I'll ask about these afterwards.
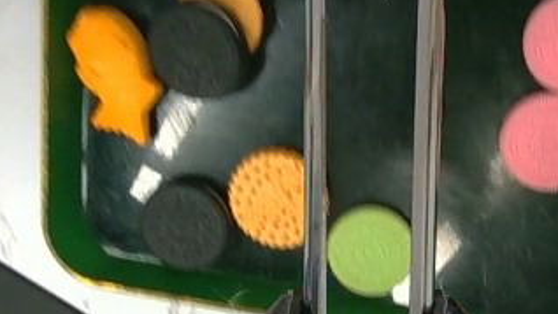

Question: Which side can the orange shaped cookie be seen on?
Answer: left

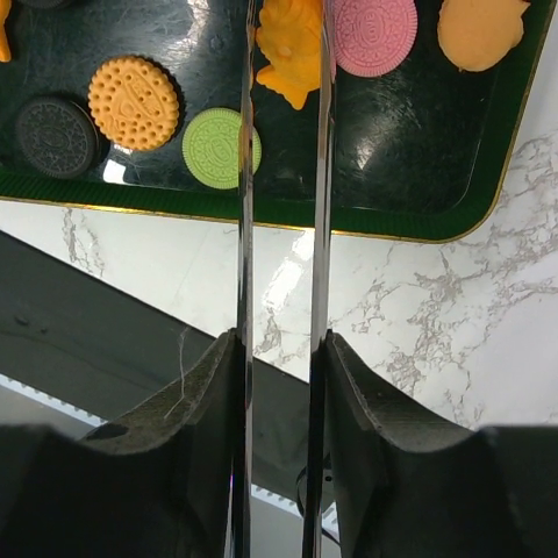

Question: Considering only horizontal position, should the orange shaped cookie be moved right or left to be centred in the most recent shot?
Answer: right

